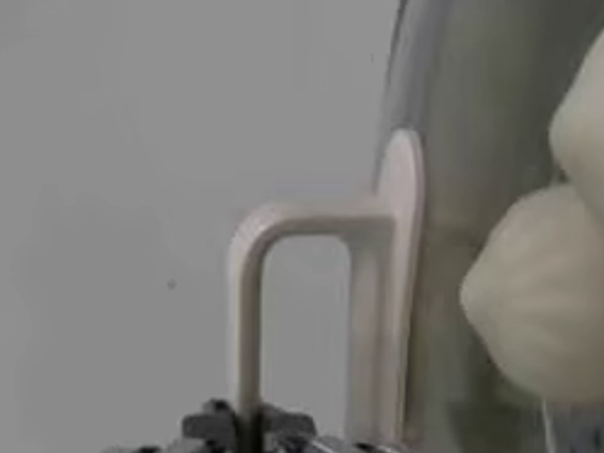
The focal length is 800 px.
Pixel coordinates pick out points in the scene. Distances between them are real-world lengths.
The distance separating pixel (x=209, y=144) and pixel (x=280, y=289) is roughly 107 mm.
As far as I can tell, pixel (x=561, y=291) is 256 mm from the camera.
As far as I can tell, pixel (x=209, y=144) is 505 mm from the camera.
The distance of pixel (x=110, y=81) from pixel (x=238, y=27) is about 86 mm.
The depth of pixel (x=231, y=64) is 496 mm.
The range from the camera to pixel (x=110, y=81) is 489 mm.
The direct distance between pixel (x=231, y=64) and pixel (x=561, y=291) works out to 296 mm.
